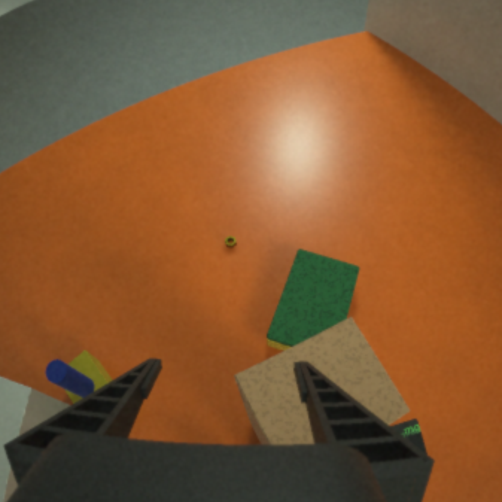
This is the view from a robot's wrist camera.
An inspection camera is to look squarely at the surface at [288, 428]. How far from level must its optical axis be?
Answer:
90°
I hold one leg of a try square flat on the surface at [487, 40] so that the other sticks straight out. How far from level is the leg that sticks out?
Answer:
0°
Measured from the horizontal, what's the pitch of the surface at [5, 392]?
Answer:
0°
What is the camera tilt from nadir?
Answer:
32°
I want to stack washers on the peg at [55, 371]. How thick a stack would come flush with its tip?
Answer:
6.2 cm
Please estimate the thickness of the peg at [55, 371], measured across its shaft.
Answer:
2.2 cm
